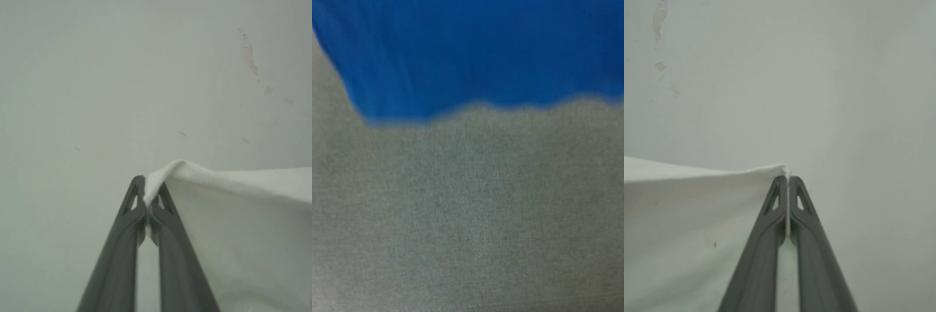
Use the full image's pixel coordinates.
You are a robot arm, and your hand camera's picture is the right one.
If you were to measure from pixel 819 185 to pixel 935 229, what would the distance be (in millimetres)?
261

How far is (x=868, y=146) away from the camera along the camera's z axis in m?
0.365

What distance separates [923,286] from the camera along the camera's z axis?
41.9 cm

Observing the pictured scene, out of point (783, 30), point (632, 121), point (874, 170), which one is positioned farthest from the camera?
point (874, 170)

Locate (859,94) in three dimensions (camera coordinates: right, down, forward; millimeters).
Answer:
(135, -105, 360)

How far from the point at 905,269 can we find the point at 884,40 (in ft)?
1.425

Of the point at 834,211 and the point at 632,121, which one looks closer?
the point at 632,121

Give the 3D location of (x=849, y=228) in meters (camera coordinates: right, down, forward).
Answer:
(0.125, 0.130, 0.377)

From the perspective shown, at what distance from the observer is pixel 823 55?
0.347m

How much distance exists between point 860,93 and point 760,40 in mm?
184

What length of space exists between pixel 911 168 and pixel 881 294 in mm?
253

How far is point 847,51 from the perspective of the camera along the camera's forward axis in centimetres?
35.5

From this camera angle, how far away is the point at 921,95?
37.8 centimetres

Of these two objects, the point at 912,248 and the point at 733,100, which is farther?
the point at 912,248

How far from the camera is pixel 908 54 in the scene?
37.3cm

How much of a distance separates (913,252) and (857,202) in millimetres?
166

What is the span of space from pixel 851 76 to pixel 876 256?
0.328 m

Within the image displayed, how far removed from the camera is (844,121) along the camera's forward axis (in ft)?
1.169

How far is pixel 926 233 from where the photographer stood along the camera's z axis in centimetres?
40.2

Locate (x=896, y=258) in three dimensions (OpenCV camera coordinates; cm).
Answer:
(22.3, 19.7, 39.8)

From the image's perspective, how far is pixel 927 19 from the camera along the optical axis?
38.0cm

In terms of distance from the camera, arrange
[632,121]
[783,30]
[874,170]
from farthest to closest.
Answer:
1. [874,170]
2. [783,30]
3. [632,121]
